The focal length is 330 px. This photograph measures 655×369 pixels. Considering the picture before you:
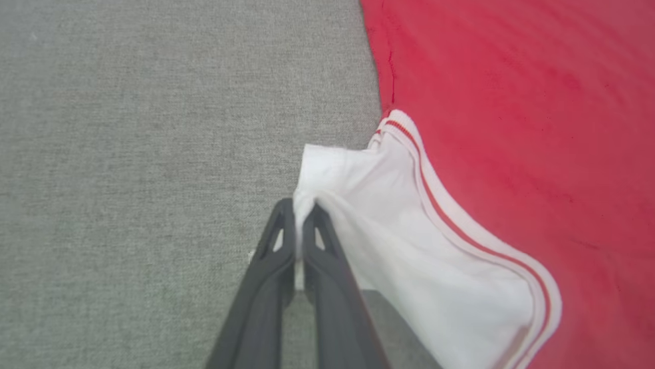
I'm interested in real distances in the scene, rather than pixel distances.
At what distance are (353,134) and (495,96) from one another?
0.321 ft

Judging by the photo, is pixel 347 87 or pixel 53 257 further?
pixel 347 87

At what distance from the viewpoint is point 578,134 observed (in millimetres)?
200

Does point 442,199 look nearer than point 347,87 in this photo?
Yes

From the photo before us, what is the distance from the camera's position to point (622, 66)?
23.5cm

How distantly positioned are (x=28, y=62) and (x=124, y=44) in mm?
54

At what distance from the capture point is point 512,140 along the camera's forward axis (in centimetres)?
18.9

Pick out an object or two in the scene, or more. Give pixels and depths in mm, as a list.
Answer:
- garment (552, 122): 201 mm

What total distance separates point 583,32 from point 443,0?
0.366 ft

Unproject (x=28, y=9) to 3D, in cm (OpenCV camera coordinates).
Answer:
(-19.4, -11.4, 19.3)

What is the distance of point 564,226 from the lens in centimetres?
17.0

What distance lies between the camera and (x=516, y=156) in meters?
0.184

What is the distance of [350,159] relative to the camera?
0.150 metres

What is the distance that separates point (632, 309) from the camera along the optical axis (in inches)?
6.11

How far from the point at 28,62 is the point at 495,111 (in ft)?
0.898

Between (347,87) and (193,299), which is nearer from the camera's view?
(193,299)

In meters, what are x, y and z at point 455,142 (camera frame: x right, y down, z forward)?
(0.070, -0.023, 0.182)

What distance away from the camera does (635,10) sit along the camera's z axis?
27.5 centimetres
